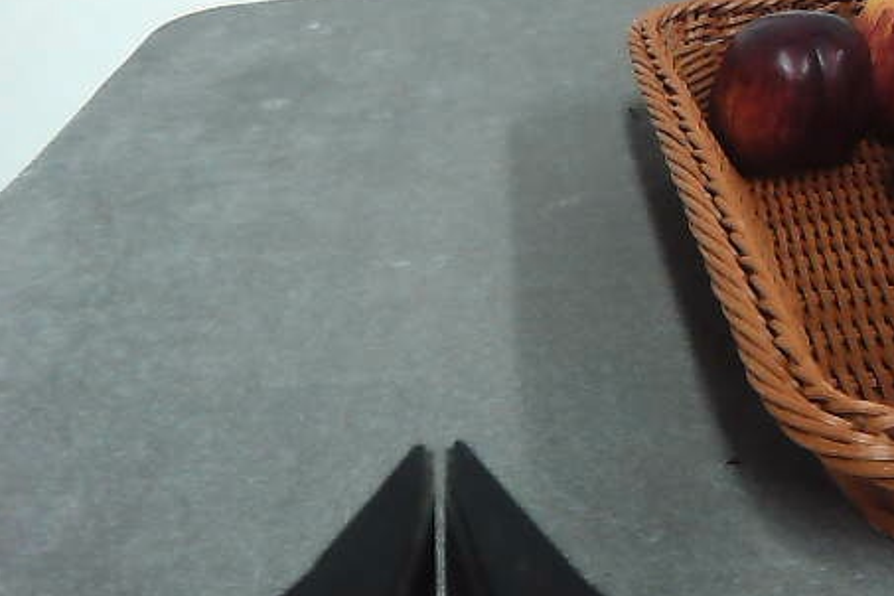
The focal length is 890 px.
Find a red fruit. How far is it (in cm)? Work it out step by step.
Pixel: (792, 95)
Opposite edges: (782, 12), (796, 167)
Size in pixels = √((796 − 782)² + (167 − 12)²) = 156 px
Real size ≈ 6.2 cm
Depth = focal length × real size ÷ size in pixels = 890 × 6.2 ÷ 156 = 35.4 cm
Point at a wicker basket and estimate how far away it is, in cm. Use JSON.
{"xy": [831, 259], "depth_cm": 32.3}
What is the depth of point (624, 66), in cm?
51.8
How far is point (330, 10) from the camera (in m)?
0.693
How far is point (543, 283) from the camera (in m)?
0.352
